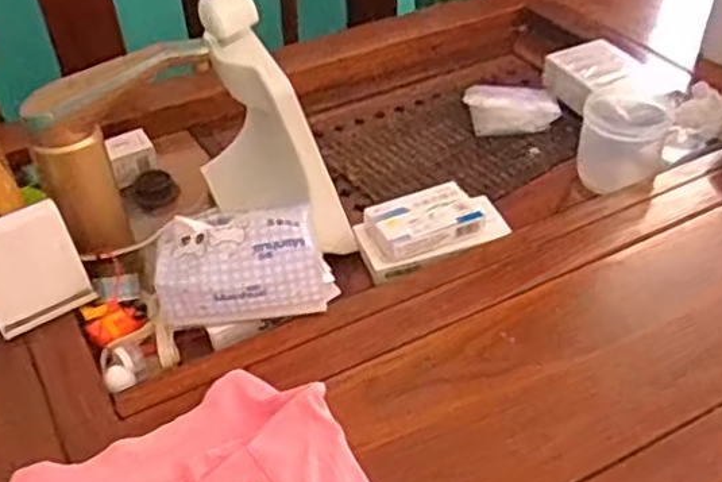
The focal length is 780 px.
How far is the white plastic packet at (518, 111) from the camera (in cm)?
94.9
